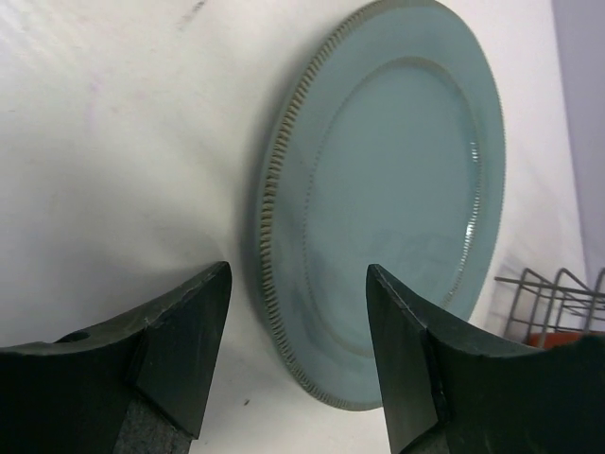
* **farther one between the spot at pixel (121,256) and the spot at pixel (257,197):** The spot at pixel (257,197).
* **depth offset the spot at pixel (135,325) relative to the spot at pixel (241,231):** -6.7 cm.
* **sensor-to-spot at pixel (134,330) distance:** 7.9 cm.
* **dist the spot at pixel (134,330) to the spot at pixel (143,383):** 1.1 cm.
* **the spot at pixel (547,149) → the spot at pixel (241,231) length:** 37.9 cm.
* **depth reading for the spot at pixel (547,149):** 39.1 cm.
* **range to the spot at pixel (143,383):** 7.5 cm.
